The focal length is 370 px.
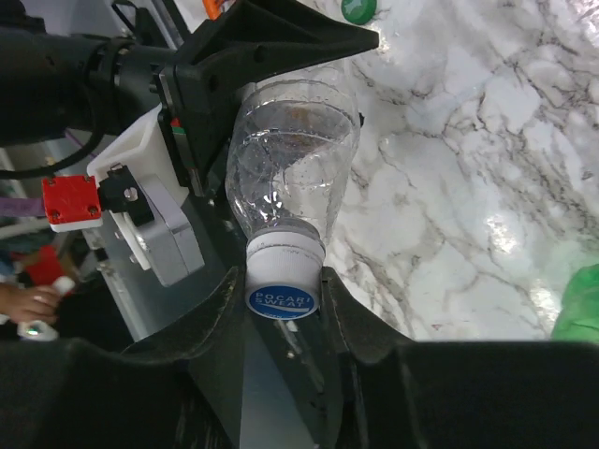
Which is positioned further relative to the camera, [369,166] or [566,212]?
[369,166]

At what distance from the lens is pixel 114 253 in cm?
78.7

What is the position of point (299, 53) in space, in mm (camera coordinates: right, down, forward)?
(-2, -91, 192)

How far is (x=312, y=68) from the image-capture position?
203 mm

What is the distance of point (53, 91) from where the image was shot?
0.604 feet

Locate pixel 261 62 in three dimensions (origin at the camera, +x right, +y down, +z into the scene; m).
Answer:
(-0.020, -0.082, 0.183)

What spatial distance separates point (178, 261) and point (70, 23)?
0.708 metres

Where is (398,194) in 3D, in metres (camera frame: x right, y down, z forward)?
(0.091, -0.031, 0.348)

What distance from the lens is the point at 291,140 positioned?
0.165 metres

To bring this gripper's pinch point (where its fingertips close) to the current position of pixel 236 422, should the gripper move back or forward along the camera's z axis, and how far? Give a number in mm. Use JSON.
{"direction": "back", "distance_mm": 54}

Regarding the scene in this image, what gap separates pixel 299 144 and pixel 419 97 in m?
0.193

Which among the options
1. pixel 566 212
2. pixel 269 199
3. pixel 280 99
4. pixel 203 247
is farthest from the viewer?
pixel 203 247

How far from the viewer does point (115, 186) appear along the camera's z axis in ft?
0.488

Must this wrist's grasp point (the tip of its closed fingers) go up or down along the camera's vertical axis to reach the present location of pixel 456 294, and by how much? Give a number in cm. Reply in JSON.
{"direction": "down", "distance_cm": 4.3}

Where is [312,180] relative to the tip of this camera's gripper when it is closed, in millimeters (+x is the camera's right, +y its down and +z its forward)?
(10, -40, 11)

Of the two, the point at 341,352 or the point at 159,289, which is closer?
the point at 341,352

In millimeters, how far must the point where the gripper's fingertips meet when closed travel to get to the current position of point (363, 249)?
251

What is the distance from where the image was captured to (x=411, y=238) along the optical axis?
352 mm

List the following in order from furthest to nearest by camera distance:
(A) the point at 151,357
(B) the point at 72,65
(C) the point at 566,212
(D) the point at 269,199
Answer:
(C) the point at 566,212, (B) the point at 72,65, (D) the point at 269,199, (A) the point at 151,357

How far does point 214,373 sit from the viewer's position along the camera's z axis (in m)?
0.073

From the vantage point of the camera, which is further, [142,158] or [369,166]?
[369,166]

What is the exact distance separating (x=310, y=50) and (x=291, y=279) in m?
0.130

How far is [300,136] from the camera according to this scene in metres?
0.167

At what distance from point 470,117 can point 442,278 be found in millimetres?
145

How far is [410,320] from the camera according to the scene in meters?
0.377

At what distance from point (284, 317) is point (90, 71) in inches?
7.06

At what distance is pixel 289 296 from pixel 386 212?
24.9 centimetres
